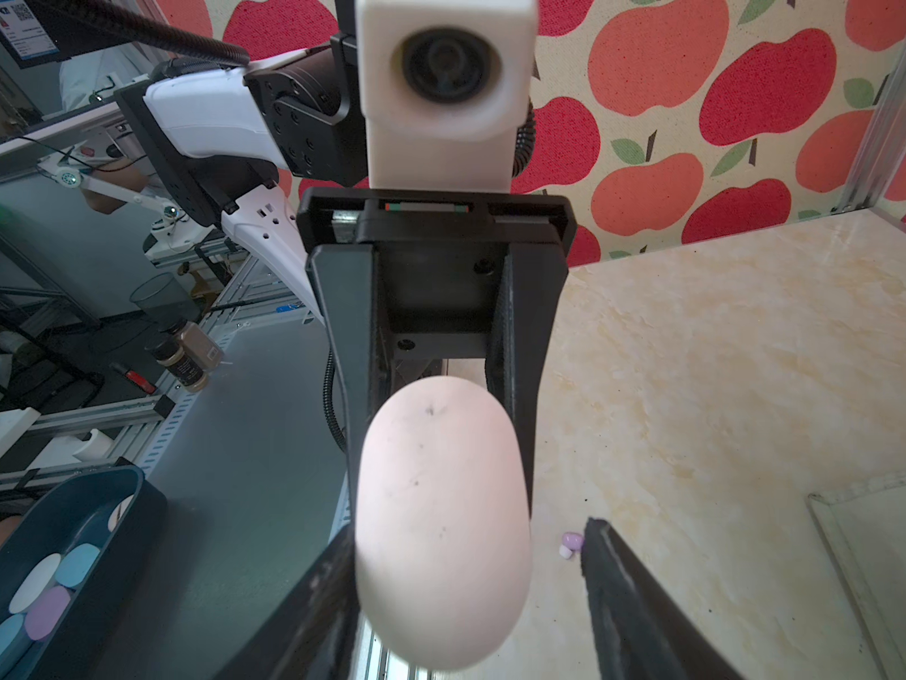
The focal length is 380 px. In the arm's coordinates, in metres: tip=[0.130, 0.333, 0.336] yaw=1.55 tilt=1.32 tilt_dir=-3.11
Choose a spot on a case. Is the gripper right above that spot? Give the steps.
Case: pixel (443, 531)
Going straight down, the gripper lands at: (473, 544)
Offset right in the image: about -0.002 m
Offset up in the image: about -0.006 m (measured in the arm's xy plane; from this camera angle, the point appears above the landing spot)
Image right, in the arm's axes = (cos(yaw), sin(yaw)) = (cos(1.55), sin(1.55)) = (0.021, 1.000)
Image up, in the arm's axes = (-sin(yaw), cos(yaw)) = (-1.000, 0.021)
Move = offset right * image right + offset up * image up = -0.002 * (0.021, 1.000) + (-0.006) * (-1.000, 0.021) = (0.006, -0.002) m
Goal = tip + move = (0.130, 0.333) + (0.006, -0.002) = (0.136, 0.331) m
Distance to move = sqrt(0.006^2 + (-0.002)^2) = 0.006 m
Lined up (within 0.02 m)? 0.006 < 0.02, so yes
